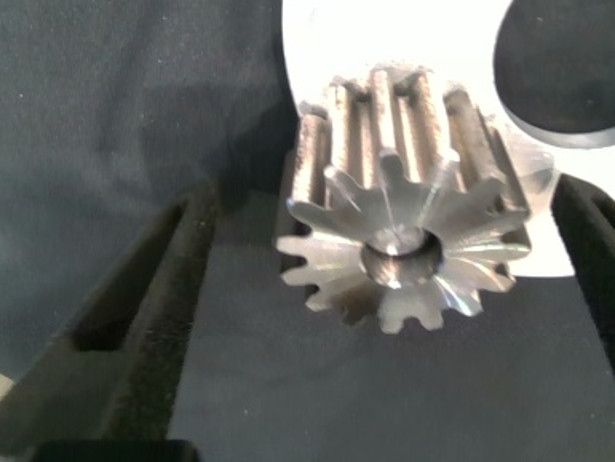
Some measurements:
Query: I want to know how far pixel [240, 8] is from the white plate seen at [349, 23].
Result: I get 2.6 centimetres.
Query: Estimate, in the real 3D scene, the distance from pixel [505, 418] to the gear seen at [403, 199].
Result: Around 16.5 centimetres.
Query: How far back from the lens is the gear seen at [403, 199]?
Result: Its depth is about 9.3 centimetres.
